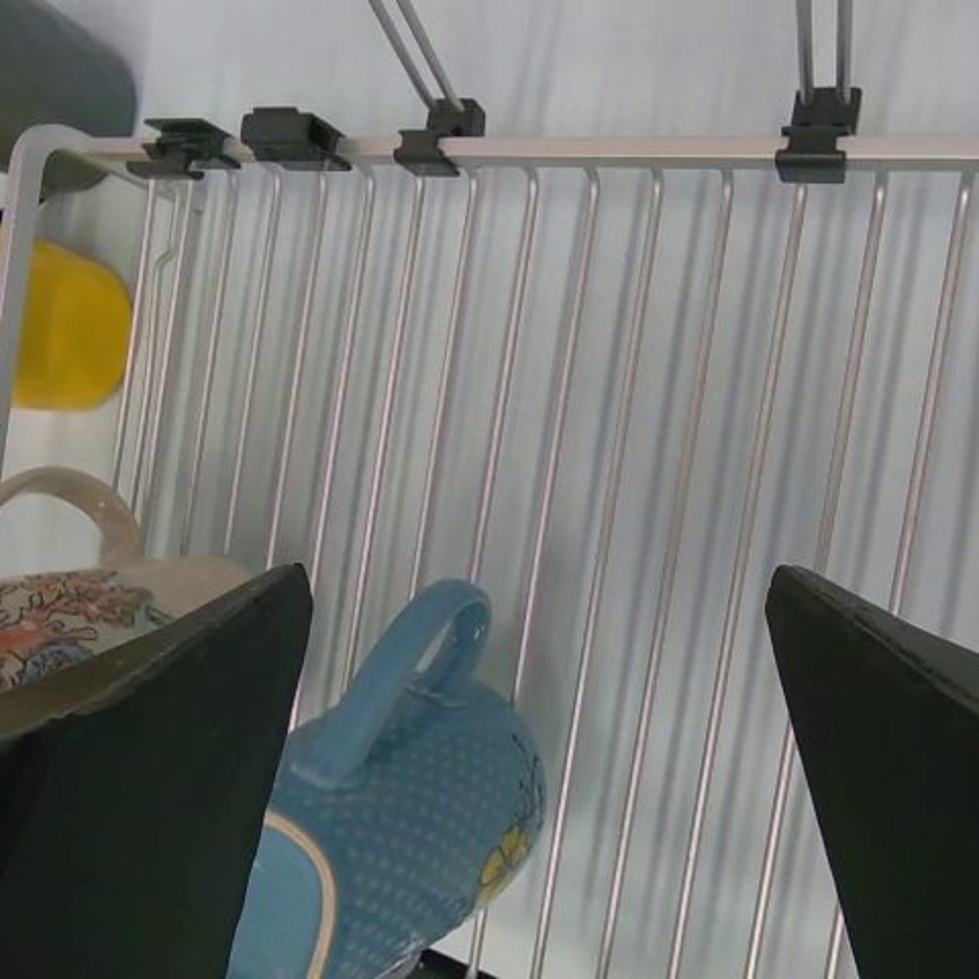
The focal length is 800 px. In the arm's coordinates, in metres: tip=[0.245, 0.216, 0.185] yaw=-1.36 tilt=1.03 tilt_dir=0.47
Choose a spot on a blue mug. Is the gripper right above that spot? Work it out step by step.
Blue mug: at (404, 814)
Going straight down, the gripper lands at: (718, 575)
Gap right in the image ≈ -0.061 m
Gap up in the image ≈ -0.063 m
Image right, in the arm's axes = (cos(yaw), sin(yaw)) = (cos(-1.36), sin(-1.36)) = (0.209, -0.978)
Image up, in the arm's axes = (-sin(yaw), cos(yaw)) = (0.978, 0.209)
Move = gap right × image right + gap up × image up = -0.061 × (0.209, -0.978) + (-0.063) × (0.978, 0.209) = (-0.074, 0.046) m
New position = tip + move = (0.245, 0.216) + (-0.074, 0.046) = (0.171, 0.262) m
Length of the move = √((-0.074)² + 0.046²) = 0.087 m
Lined up (within 0.02 m)? 0.087 ≥ 0.02, so no
